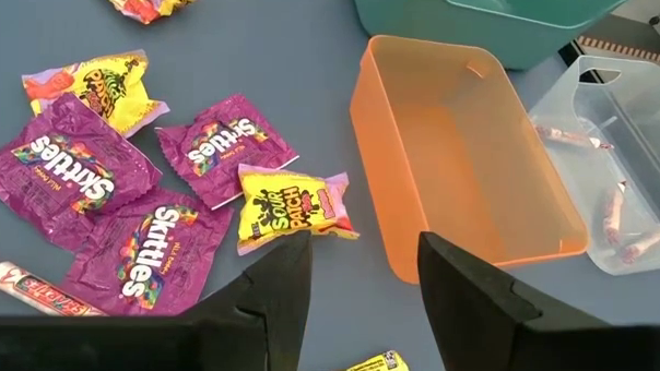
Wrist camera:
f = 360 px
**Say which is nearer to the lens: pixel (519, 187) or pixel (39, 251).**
pixel (39, 251)

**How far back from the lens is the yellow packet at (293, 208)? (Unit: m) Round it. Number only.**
0.23

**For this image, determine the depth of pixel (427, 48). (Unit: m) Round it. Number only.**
0.28

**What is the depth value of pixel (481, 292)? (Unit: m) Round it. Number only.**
0.07

